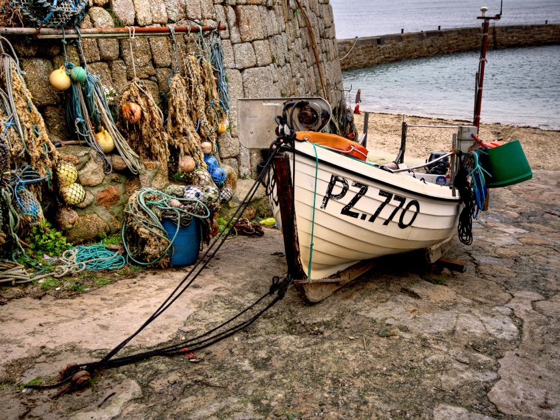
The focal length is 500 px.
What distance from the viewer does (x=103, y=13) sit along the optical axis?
18.8ft

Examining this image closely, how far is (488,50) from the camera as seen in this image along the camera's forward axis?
3965 centimetres

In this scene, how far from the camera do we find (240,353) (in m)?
3.74

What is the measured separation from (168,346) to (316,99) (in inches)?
94.4

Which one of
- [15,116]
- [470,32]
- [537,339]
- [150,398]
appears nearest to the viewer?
[150,398]

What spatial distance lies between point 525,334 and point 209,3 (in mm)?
5640

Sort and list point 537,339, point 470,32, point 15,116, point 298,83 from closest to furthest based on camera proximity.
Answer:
1. point 537,339
2. point 15,116
3. point 298,83
4. point 470,32

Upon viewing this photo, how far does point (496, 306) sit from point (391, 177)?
1598 millimetres

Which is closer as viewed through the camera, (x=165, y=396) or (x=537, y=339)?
(x=165, y=396)

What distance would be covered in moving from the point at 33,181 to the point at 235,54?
3.53 meters

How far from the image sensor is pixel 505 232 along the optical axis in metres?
7.19

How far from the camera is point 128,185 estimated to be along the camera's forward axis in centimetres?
585

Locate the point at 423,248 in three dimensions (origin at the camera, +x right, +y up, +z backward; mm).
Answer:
(1509, -407, -5194)

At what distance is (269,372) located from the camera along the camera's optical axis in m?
3.50

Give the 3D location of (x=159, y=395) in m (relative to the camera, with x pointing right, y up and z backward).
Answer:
(-0.78, -1.20, -3.22)

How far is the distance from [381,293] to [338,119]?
811 centimetres

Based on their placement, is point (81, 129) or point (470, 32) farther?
point (470, 32)

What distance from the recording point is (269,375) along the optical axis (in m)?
3.46

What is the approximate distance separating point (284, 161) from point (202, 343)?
1.55 meters

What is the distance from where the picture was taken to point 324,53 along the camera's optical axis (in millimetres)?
12317

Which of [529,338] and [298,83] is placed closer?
[529,338]

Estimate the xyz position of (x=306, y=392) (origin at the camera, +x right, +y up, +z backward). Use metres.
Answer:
(0.18, -1.21, -3.30)

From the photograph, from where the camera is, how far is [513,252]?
20.4 feet
